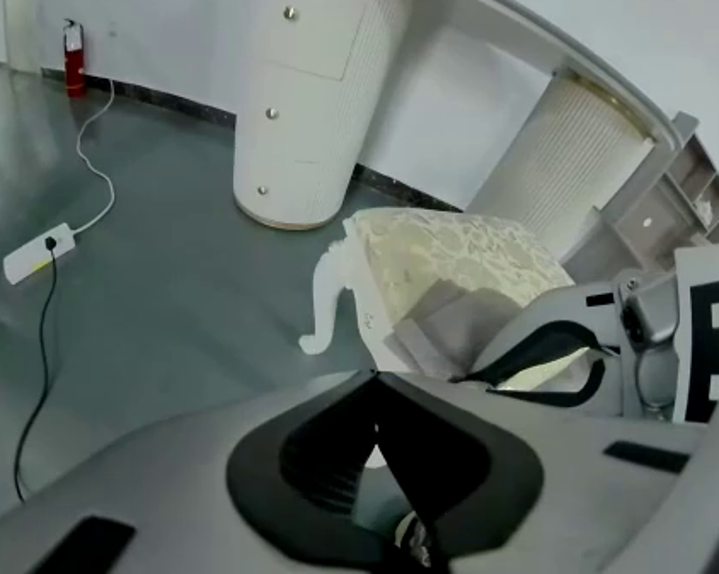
real distance the spot at (542, 179) to the spot at (491, 350) ... 0.564 m.
deeper object, the spot at (367, 285) vs the spot at (471, 135) ... The spot at (471, 135).
camera depth of the spot at (542, 179) ... 0.498 m.
the spot at (227, 65) observed depth ... 0.814 m.
farther from lens, the spot at (222, 50) or the spot at (491, 350) ... The spot at (222, 50).
the spot at (195, 80) depth from viewpoint ... 0.880 m.
the spot at (222, 50) / the spot at (227, 65) distance ... 0.074 m.
